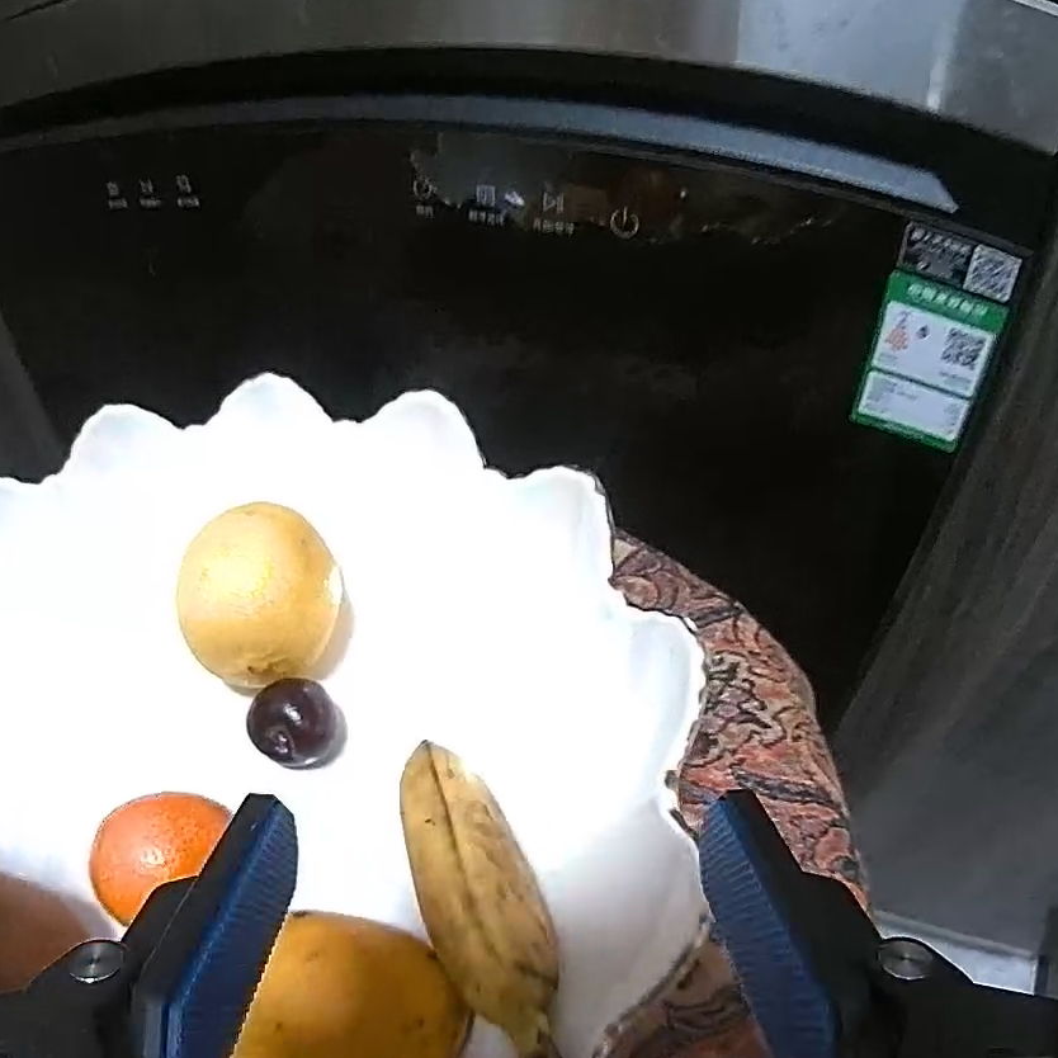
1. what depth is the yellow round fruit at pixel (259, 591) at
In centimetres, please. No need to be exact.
Approximately 22 cm
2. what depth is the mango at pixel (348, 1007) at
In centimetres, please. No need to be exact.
Approximately 16 cm
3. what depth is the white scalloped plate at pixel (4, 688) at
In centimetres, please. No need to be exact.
Approximately 24 cm
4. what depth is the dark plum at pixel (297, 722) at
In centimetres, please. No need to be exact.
Approximately 22 cm
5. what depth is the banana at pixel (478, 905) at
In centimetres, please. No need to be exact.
Approximately 17 cm
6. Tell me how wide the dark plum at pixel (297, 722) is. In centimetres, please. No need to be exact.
Approximately 3 cm
